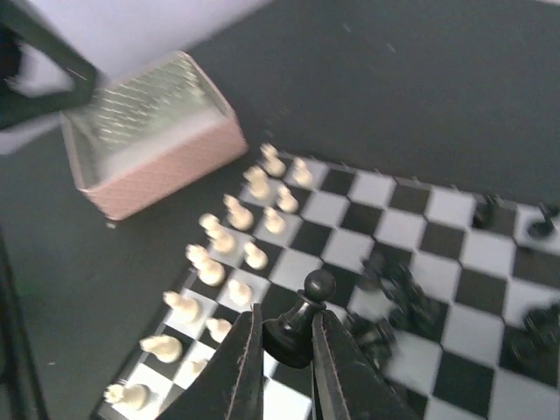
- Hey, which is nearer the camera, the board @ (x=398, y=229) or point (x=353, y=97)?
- the board @ (x=398, y=229)
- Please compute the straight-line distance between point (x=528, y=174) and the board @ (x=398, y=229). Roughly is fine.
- 134 mm
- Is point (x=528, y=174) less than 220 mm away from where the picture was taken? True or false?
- false
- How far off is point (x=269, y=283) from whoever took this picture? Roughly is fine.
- 269 mm
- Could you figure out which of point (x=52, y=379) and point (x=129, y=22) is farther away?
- point (x=129, y=22)
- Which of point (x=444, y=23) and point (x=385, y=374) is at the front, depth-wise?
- point (x=385, y=374)
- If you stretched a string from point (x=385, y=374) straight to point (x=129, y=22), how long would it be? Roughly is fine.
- 611 mm
